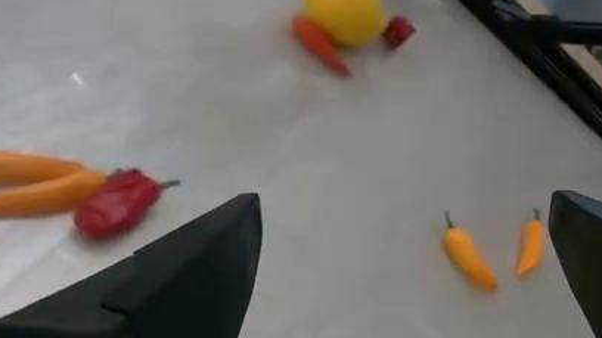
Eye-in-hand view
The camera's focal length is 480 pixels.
Which is nearer in depth, the small red pepper at x=115, y=198 or the spot at pixel x=521, y=332?
the small red pepper at x=115, y=198
What depth would a depth sensor at the camera report for the spot at pixel x=590, y=8 (cm)?
approx. 276.9cm
The spot at pixel x=230, y=49: less than 50cm from camera? True or false?
true
